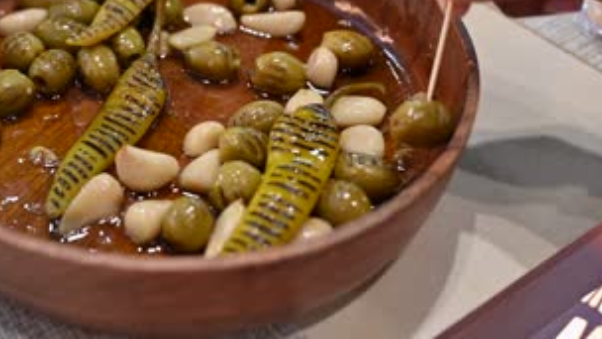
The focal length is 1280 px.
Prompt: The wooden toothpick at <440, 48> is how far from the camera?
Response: 0.489 m

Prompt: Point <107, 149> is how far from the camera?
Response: 0.470 m

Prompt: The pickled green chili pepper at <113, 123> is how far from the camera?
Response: 0.479 m

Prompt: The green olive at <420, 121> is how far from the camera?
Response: 0.467 m

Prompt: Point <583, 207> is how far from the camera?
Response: 0.497 m

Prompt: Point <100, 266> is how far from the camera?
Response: 0.397 m

